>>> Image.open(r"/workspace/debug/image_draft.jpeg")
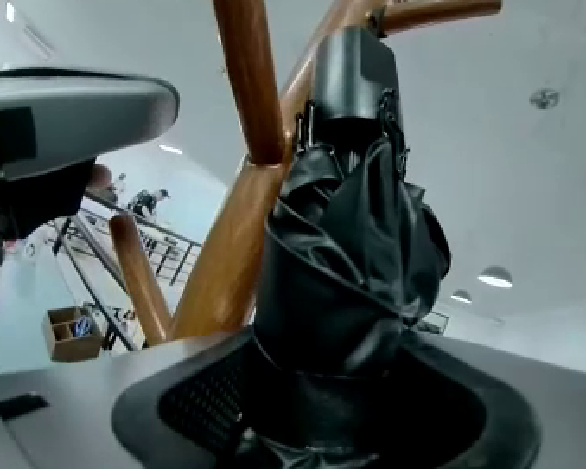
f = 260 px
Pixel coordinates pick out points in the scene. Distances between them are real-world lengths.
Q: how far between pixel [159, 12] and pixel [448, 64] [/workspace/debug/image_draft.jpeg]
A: 3.3 m
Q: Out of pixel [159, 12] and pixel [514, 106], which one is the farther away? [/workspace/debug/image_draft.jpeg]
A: Pixel [159, 12]
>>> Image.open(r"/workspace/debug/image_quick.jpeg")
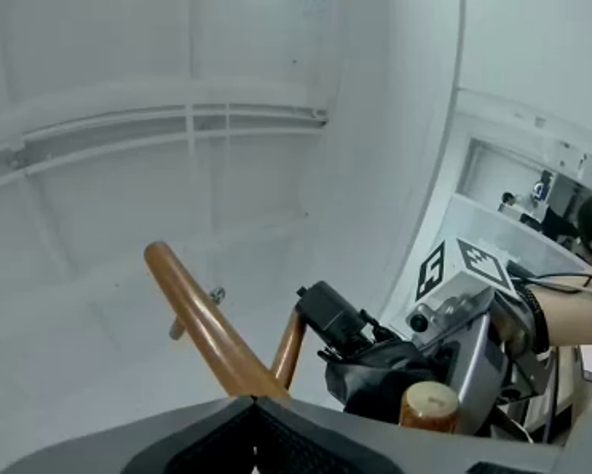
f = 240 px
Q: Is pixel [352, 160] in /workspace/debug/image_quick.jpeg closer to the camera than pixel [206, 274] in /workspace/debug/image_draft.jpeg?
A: No
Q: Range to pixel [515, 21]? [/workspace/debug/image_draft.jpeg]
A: 1.1 m
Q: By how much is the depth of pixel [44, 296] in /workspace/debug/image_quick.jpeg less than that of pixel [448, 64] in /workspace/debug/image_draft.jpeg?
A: 0.5 m
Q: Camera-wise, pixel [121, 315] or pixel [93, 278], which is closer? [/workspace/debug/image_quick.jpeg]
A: Pixel [93, 278]
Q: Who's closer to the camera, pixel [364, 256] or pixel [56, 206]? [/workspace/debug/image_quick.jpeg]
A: Pixel [56, 206]
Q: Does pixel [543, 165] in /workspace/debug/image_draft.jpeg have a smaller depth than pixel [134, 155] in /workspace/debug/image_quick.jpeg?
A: No
